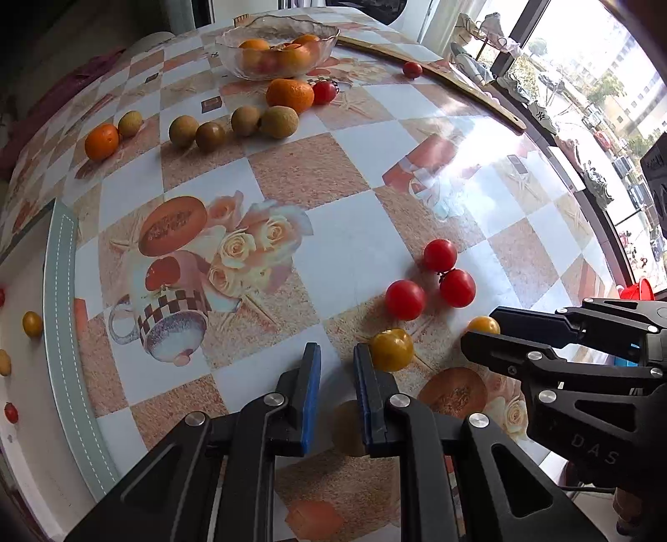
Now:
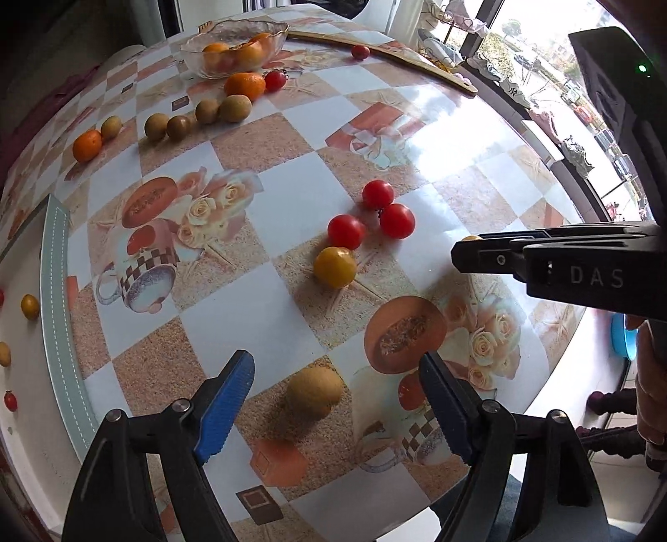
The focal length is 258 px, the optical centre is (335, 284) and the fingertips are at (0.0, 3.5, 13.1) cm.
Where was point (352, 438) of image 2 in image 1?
[388, 501]
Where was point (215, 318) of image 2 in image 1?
[255, 383]
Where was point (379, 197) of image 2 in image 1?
[443, 260]
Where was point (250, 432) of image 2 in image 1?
[288, 493]
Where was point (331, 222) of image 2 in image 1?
[390, 288]
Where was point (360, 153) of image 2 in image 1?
[419, 197]
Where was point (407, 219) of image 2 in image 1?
[468, 287]
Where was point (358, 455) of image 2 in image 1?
[392, 514]
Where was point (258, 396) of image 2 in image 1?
[301, 463]
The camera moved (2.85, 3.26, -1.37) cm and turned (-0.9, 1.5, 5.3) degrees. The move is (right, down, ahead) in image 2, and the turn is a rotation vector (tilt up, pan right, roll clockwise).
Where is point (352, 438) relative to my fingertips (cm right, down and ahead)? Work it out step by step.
In image 1: (388, 501)
Lens distortion: too large to triangulate
Depth ≈ 12.0 cm
Right of the camera ≈ 0.9 cm
Down from the camera ≈ 8.2 cm
Offset = (right, down, depth) - fingertips = (0.9, 8.2, 12.0) - (0.0, 3.5, 13.1) = (0.9, 4.7, -1.1) cm
Between the fingers? no
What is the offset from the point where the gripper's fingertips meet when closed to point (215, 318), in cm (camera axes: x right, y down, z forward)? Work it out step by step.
In image 1: (255, 383)
Lens distortion: too large to triangulate
Depth ≈ 13.3 cm
Right of the camera ≈ -6.7 cm
Down from the camera ≈ 1.9 cm
Offset = (right, down, depth) - fingertips = (-6.7, 1.9, 13.3) - (0.0, 3.5, 13.1) = (-6.7, -1.6, 0.2) cm
Between the fingers? no
